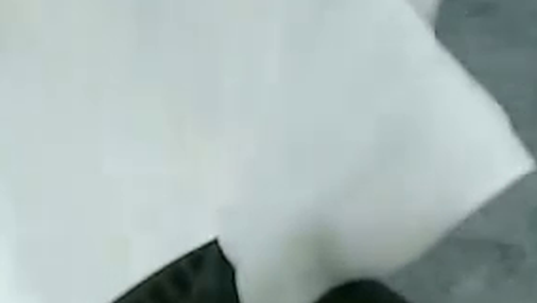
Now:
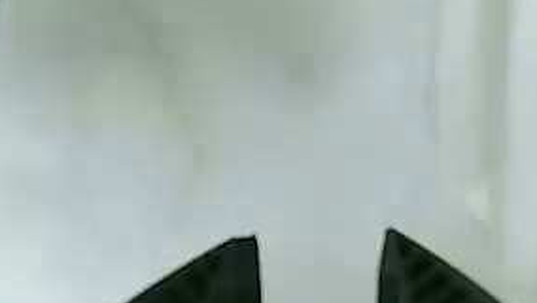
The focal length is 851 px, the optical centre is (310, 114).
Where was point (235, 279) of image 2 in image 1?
on the gripper
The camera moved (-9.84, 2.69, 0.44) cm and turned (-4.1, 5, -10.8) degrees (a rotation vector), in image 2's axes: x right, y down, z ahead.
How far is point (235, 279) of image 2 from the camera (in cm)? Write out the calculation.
Same point in image 1: it moves with the camera, so can't triangulate
Depth by eye: about 12.1 cm
